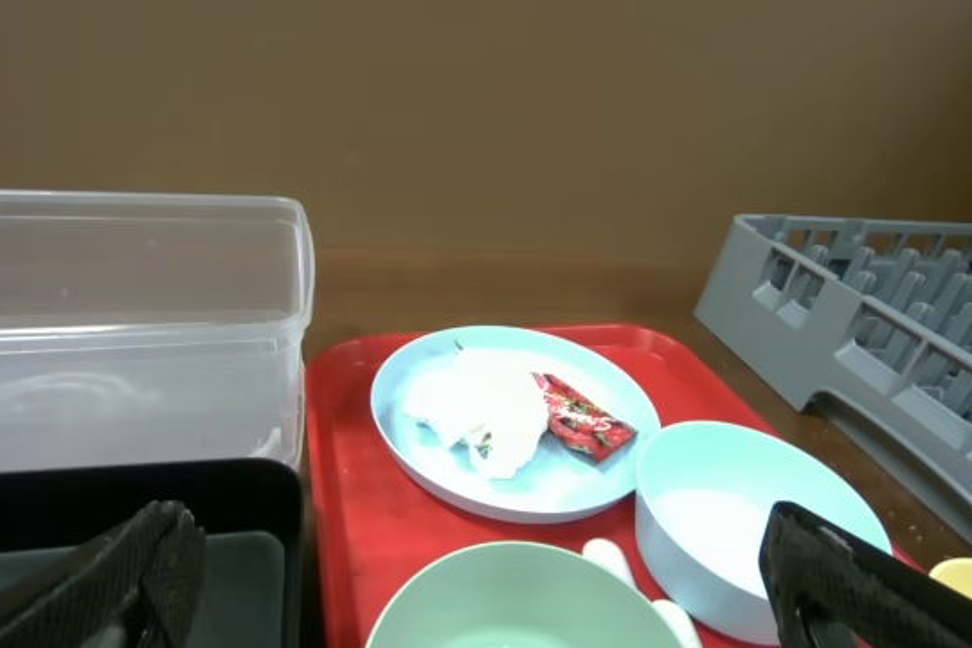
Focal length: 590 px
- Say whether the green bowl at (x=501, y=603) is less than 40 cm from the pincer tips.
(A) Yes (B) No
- A
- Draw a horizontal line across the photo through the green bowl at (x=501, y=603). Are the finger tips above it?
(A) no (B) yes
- B
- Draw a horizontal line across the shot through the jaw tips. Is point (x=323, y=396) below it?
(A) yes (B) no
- B
